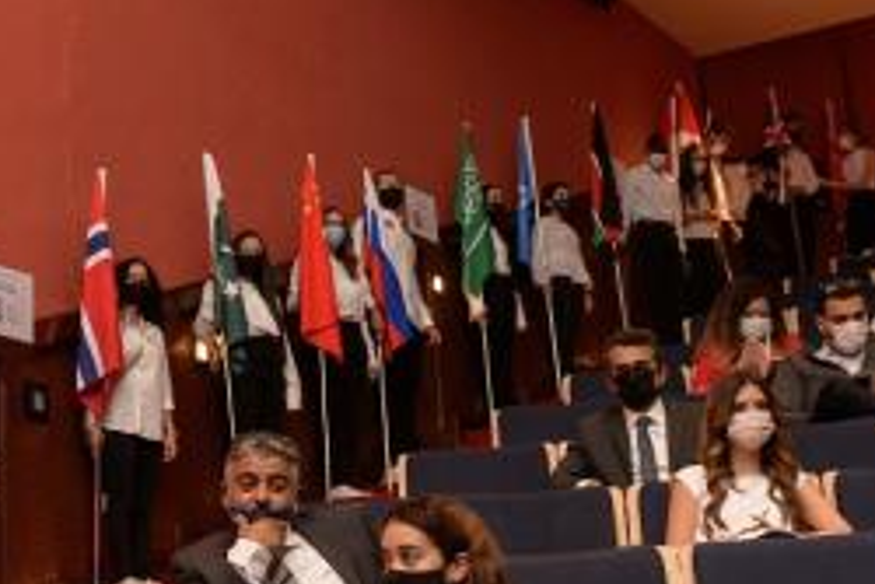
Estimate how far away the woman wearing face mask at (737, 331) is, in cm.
596.9
